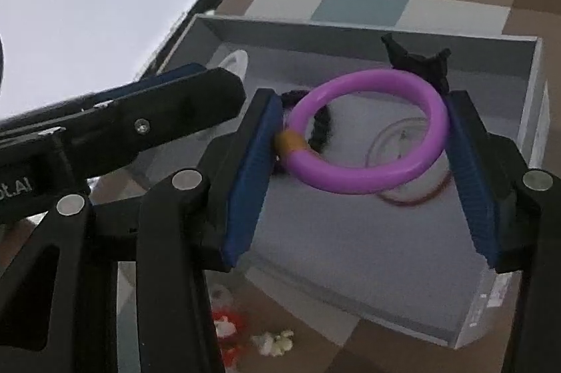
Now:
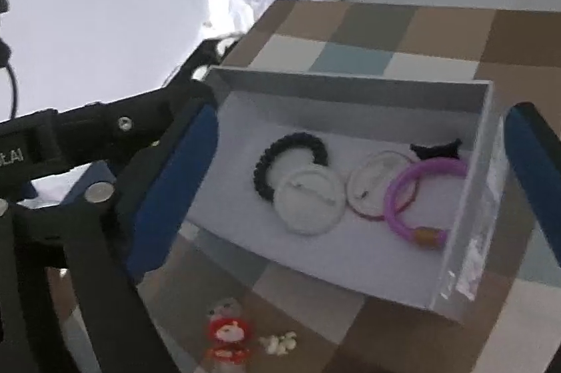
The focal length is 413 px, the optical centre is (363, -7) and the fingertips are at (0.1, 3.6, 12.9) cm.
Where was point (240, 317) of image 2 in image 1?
[231, 310]
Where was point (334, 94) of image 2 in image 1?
[344, 48]
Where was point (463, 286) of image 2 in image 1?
[494, 297]
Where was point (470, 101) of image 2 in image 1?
[511, 62]
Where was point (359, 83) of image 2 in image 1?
[373, 36]
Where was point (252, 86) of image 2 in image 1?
[247, 39]
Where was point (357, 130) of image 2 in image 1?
[371, 91]
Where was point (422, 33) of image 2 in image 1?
out of view
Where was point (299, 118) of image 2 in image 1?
[302, 75]
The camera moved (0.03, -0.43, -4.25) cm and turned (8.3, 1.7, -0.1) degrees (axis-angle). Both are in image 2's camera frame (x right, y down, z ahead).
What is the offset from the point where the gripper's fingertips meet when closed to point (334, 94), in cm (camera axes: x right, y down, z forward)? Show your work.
Match in image 1: (344, 48)
Lens distortion: too large to triangulate
Estimated depth ~ 21.8 cm
Right of the camera ~ -1.6 cm
Down from the camera ~ 5.5 cm
From the fingertips = (right, down, depth) - fingertips = (-1.6, 5.5, 21.8) - (0.1, 3.6, 12.9) = (-1.7, 1.9, 8.9) cm
Between the fingers? no
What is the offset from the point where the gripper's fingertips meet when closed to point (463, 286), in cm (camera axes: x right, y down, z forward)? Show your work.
Match in image 1: (494, 297)
Lens distortion: noticeable, but triangulation still works here
Without the rotation = (494, 297) rotated by (-8.3, -1.7, 0.1) degrees = (496, 398)
Disparity in y = 398 - 286 = 112 px
Pixels from centre = 398 - (-7) = 405 px
Depth = (focal length * move down - pixels from centre * move ahead) / disparity = (413 * (-0.43) - 405 * (-4.25)) / 112 = (-177.59 - (-1721.25)) / 112 = 1543.66 / 112 = 13.8 cm
Right of the camera ~ 4.2 cm
Down from the camera ~ 12.4 cm
From the fingertips = (right, down, depth) - fingertips = (4.2, 12.4, 13.8) - (0.1, 3.6, 12.9) = (4.1, 8.8, 0.9) cm
Between the fingers? no
